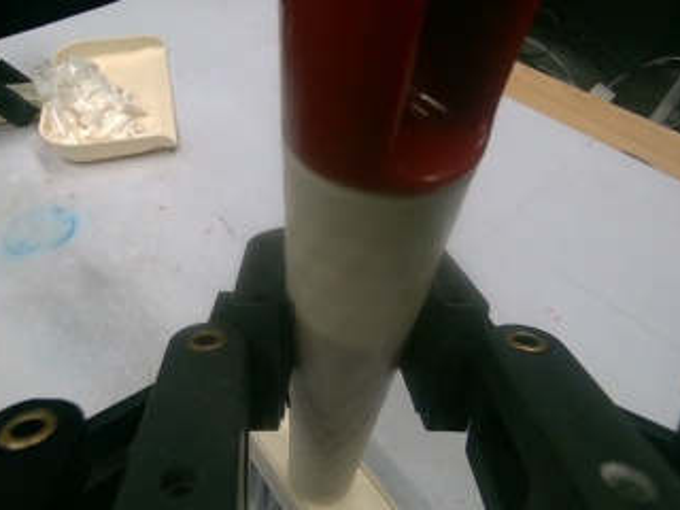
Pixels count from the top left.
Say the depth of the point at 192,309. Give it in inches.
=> Its depth is about 11.0 inches.
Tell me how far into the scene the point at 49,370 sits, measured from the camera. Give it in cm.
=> About 24.8 centimetres.
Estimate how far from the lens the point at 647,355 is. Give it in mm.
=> It's 282 millimetres away.
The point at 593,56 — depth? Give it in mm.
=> Estimated at 1730 millimetres.
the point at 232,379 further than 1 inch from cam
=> Yes.
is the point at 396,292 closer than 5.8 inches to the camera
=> Yes.
